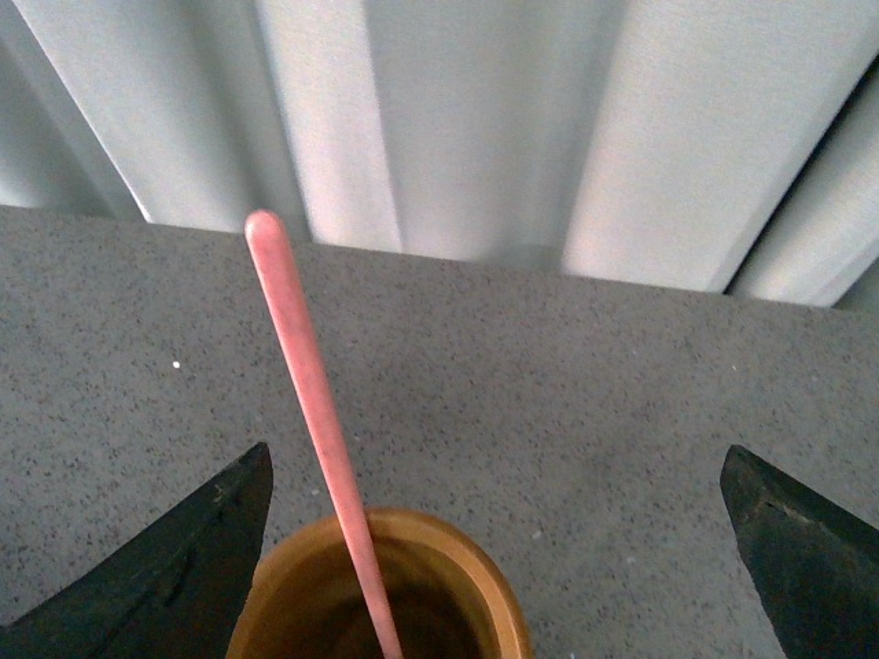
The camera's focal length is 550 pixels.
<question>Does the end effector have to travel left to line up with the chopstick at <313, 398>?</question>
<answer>Yes.</answer>
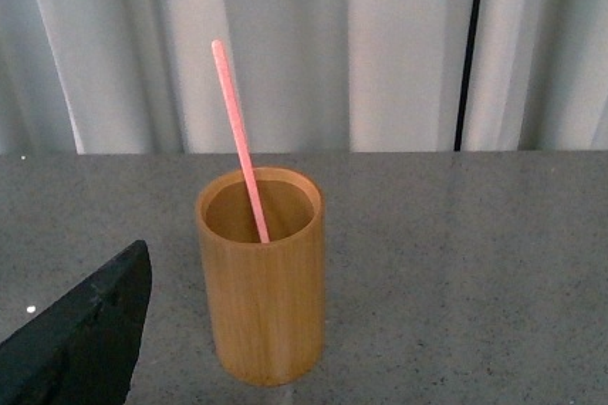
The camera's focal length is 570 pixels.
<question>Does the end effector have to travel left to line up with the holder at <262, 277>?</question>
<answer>Yes.</answer>
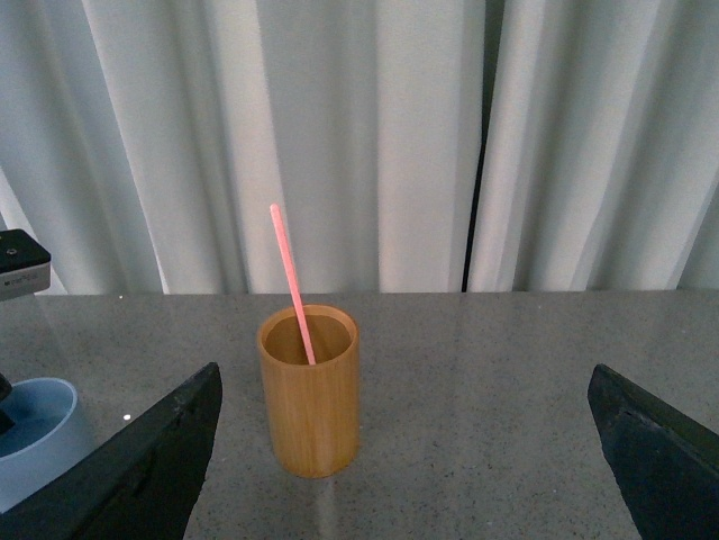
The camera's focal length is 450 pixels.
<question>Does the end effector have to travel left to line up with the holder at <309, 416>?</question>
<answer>Yes.</answer>
